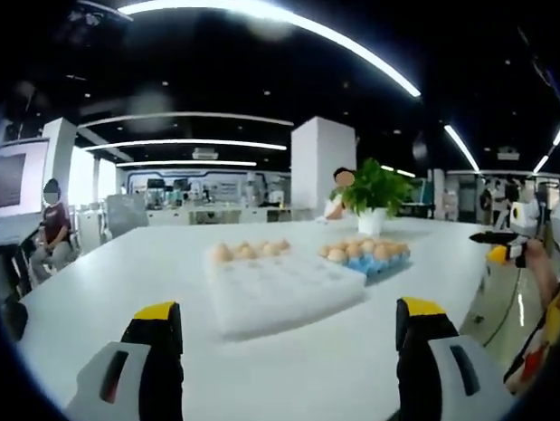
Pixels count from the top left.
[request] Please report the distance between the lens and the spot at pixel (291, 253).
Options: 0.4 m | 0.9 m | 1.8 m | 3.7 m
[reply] 0.4 m
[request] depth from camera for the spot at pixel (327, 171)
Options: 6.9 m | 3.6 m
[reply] 3.6 m
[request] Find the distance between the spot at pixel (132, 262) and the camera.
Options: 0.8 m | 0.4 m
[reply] 0.4 m
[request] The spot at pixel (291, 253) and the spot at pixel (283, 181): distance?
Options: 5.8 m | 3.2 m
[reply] 5.8 m
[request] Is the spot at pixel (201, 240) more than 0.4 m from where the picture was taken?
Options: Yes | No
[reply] Yes
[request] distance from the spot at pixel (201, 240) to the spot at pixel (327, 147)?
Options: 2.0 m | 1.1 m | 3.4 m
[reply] 3.4 m
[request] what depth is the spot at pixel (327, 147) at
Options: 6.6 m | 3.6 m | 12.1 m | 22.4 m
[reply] 3.6 m
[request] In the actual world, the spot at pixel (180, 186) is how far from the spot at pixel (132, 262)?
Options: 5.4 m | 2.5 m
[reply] 5.4 m
